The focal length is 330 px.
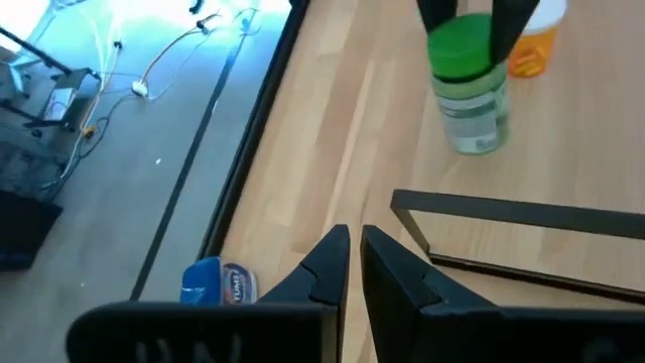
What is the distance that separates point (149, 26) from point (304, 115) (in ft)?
9.053

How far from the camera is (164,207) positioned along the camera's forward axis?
178.6cm

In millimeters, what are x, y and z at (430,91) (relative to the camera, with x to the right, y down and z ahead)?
(133, -118, 411)

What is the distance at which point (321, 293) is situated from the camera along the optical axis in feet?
0.203

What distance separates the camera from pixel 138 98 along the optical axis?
2.380 metres

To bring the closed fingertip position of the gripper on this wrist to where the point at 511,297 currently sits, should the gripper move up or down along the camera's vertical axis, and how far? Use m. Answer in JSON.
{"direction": "down", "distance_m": 0.082}

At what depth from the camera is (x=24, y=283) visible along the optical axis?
6.810ft

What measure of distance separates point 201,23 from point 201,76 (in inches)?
18.75

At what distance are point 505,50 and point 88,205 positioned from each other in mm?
2551

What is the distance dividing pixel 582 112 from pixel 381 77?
9.51 inches

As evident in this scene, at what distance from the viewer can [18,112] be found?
7.118 feet

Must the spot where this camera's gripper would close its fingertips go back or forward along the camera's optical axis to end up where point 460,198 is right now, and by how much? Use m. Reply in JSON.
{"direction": "forward", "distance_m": 0.061}

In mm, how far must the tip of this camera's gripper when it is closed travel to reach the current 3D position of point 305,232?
304

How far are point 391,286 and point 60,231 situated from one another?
2.724 m

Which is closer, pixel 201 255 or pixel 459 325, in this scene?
pixel 459 325

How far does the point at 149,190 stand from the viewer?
1907mm

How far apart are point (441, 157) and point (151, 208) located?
6.055 feet

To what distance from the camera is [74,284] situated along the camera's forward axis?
73.39 inches

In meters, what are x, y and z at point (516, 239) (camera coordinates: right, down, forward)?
(0.157, 0.045, 0.267)

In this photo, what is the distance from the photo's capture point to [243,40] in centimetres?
210.9

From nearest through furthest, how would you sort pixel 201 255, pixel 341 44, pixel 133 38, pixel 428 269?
1. pixel 428 269
2. pixel 201 255
3. pixel 341 44
4. pixel 133 38

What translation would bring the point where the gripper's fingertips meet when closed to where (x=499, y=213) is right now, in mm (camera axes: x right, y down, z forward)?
(75, -5, 50)

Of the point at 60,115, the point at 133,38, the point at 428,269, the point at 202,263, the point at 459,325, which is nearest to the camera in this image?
the point at 459,325

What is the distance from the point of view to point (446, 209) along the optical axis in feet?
0.562

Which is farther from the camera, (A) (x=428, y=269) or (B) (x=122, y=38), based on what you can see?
(B) (x=122, y=38)

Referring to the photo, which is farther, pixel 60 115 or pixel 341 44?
pixel 60 115

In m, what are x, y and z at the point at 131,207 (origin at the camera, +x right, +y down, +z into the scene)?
(-1.147, 0.133, 1.914)
